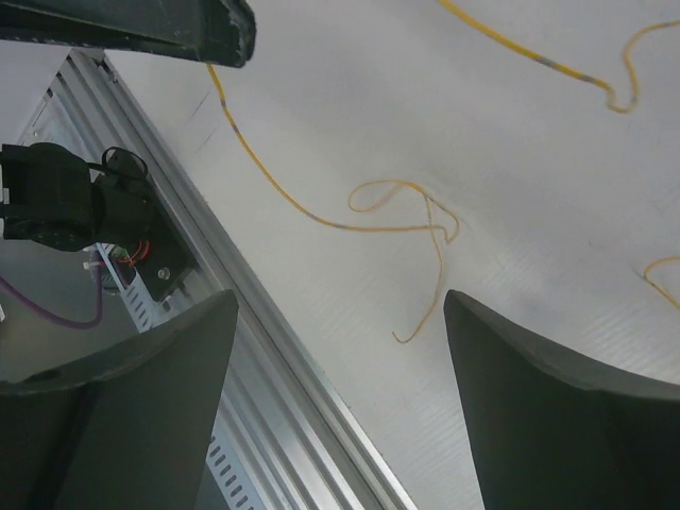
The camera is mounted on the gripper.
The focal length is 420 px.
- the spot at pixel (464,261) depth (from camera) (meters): 0.324
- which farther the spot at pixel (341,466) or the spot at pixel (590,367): spot at pixel (341,466)
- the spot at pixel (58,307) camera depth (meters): 0.545
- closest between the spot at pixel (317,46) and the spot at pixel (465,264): spot at pixel (465,264)
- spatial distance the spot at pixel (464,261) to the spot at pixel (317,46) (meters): 0.252
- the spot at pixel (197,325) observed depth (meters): 0.111
